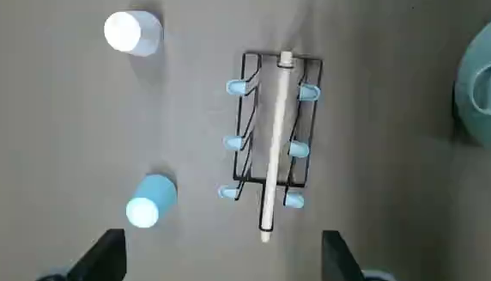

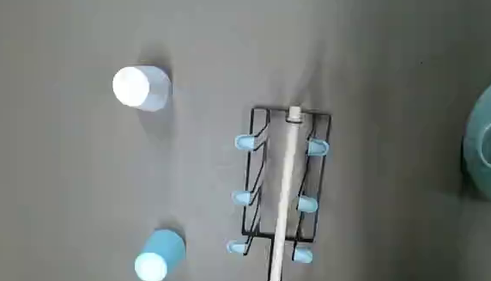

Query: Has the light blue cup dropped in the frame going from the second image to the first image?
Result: No
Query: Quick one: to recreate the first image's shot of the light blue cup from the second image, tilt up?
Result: No
